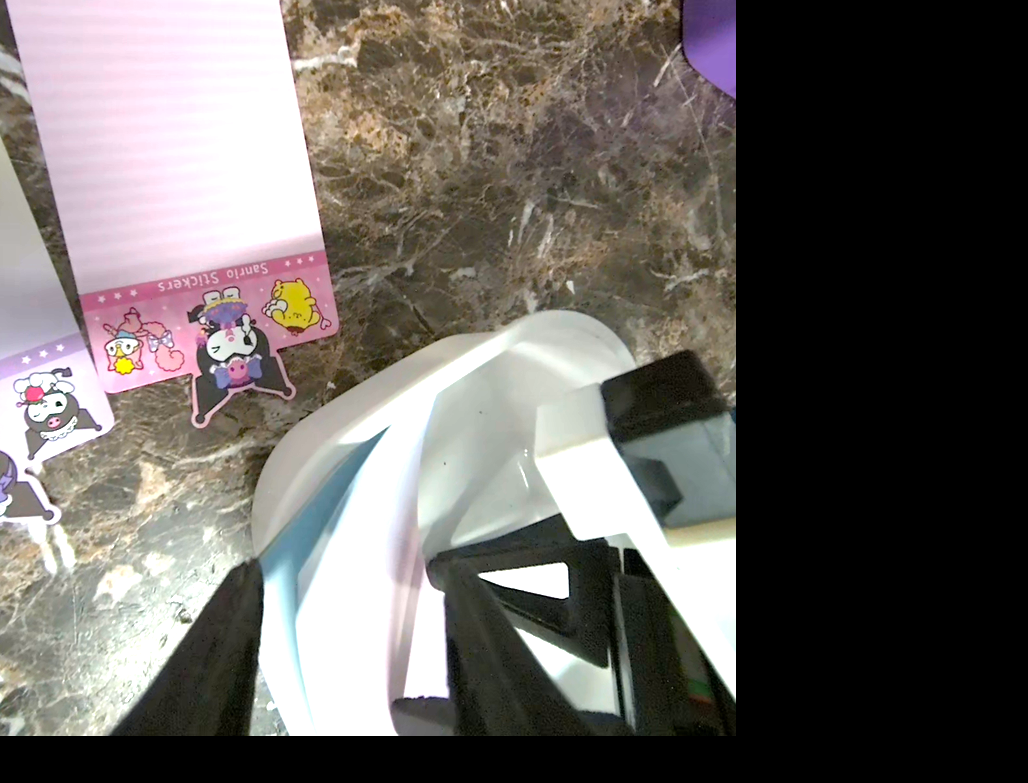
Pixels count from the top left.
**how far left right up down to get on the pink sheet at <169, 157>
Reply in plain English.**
Adjust 0.065 m to the left and 0.069 m up.

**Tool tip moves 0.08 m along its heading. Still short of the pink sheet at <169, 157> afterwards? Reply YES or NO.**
YES

